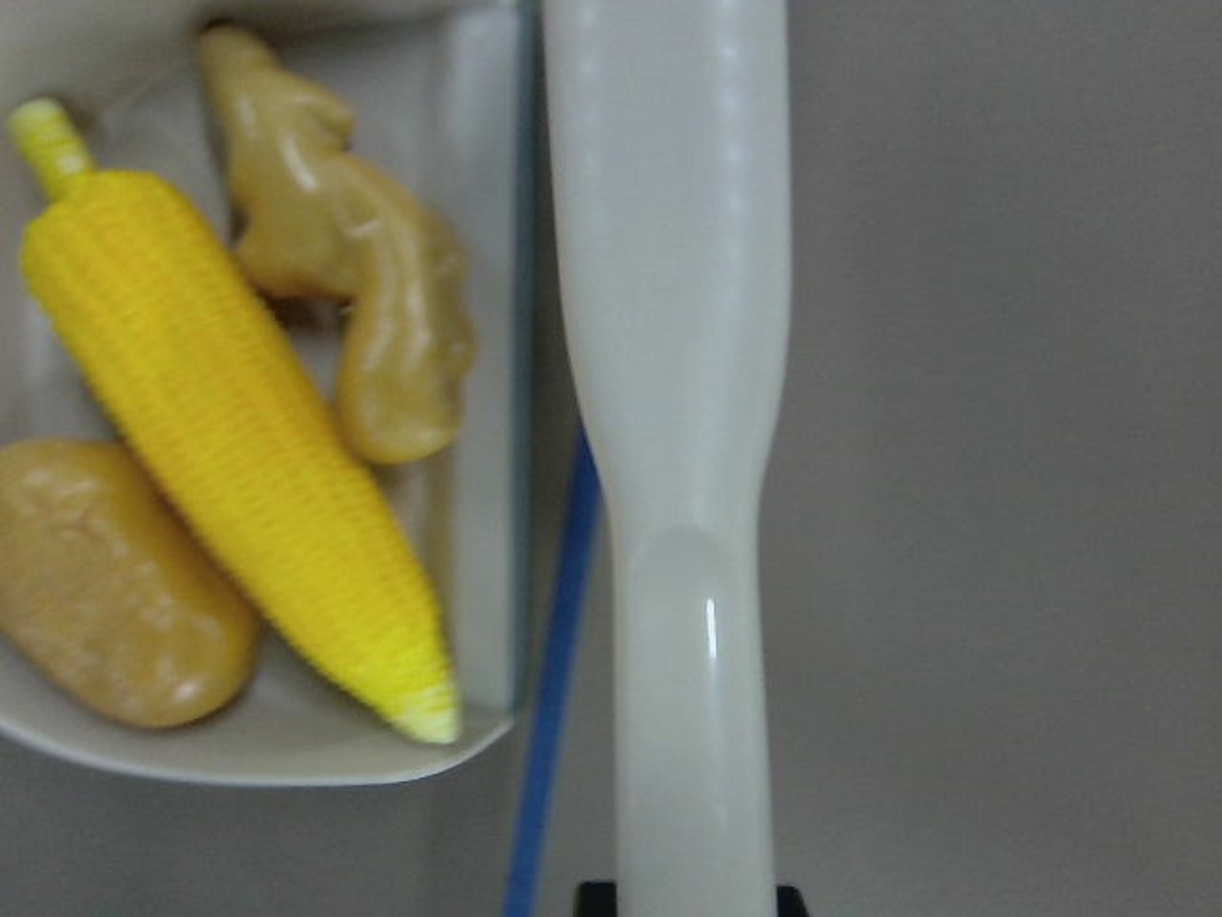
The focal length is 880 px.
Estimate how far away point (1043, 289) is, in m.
0.26
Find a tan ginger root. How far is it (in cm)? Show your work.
Position in the image: (337, 230)
Opposite edges: (253, 282), (405, 190)
Apparent size = sqrt((405 - 253)**2 + (282 - 190)**2) = 178 px
Actual size ~ 5.2 cm
Depth = focal length * actual size / apparent size = 880 * 5.2 / 178 = 25.7 cm
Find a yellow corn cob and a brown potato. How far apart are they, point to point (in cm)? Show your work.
Yellow corn cob: pixel (188, 362), depth ~ 23.5 cm
Brown potato: pixel (117, 602), depth ~ 24.3 cm
Offset in the image plane ~ 6.9 cm
Depth offset = 24.3 - 23.5 = 0.8 cm
Distance = sqrt(offset in the image plane**2 + depth offset**2) = sqrt(6.9**2 + 0.8**2) = 6.9 cm
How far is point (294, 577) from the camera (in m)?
0.25
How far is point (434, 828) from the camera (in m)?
0.29
